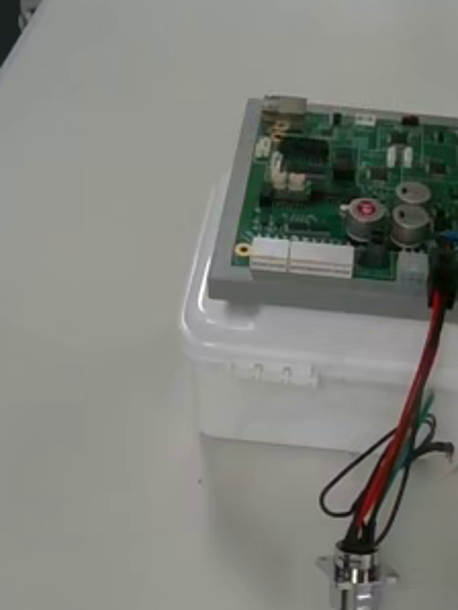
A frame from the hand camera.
Question: Who is nearer to the camera, the surface at (x=444, y=103) or the surface at (x=223, y=260)?
Answer: The surface at (x=223, y=260)

Question: Please tell me the depth of the plug located at (x=440, y=285) as seen from the camera.
Answer: 37.2 cm

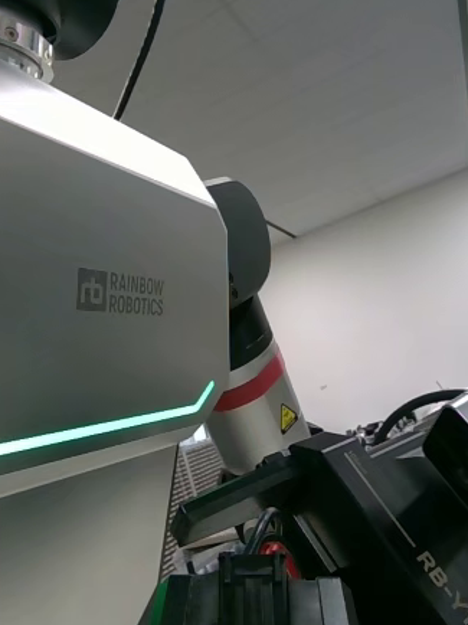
Question: Who is nearer to the camera, the surface at (x=393, y=65) or the surface at (x=357, y=601)?
Answer: The surface at (x=357, y=601)

Question: Please tell me the depth of the surface at (x=342, y=45) as seen from the camera.
Answer: 294.3 cm

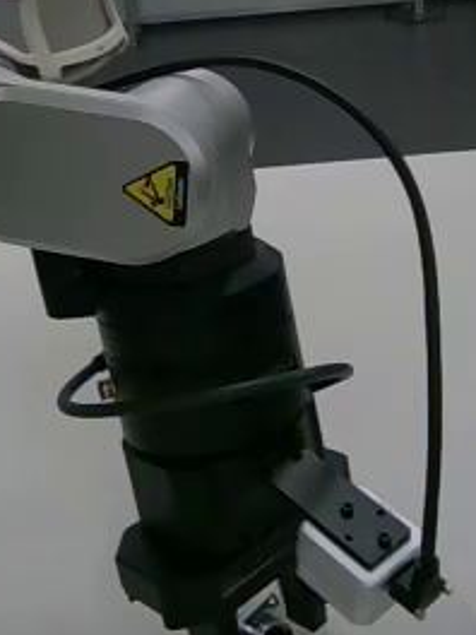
Question: Who is nearer to the camera, the surface at (x=308, y=22) or the surface at (x=61, y=246)?
Answer: The surface at (x=61, y=246)

Question: Please tell me the depth of the surface at (x=332, y=30) as seen from the camera.
Answer: 457.2 cm

